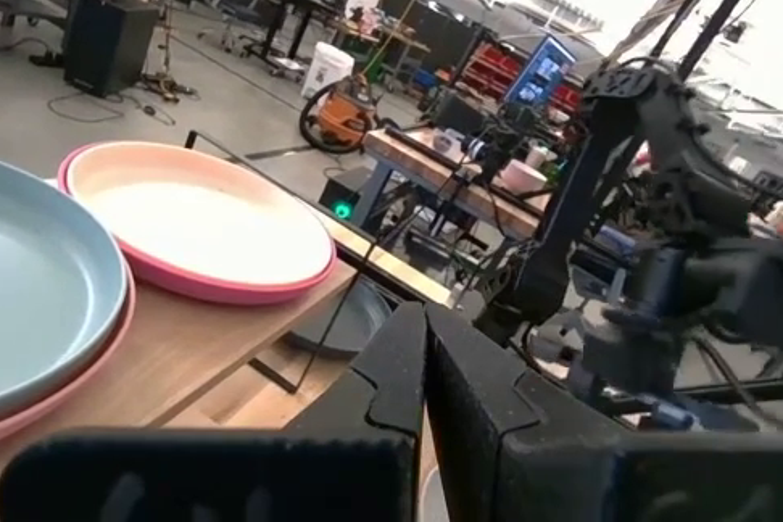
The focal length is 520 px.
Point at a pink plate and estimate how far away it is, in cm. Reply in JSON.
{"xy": [224, 240], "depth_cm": 38.3}
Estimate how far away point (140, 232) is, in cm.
33.9
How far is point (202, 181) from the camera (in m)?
0.441
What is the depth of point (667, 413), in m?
0.425
